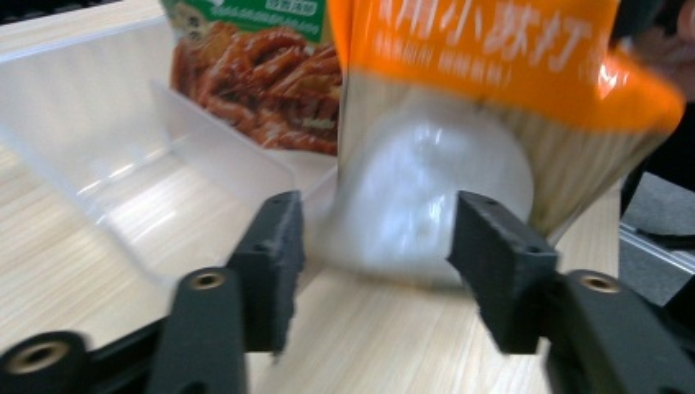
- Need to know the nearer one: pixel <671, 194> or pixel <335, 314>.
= pixel <335, 314>
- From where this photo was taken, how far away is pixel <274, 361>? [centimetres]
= 18.7
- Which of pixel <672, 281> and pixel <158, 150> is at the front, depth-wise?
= pixel <158, 150>
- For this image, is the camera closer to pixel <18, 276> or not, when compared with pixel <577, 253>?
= Yes
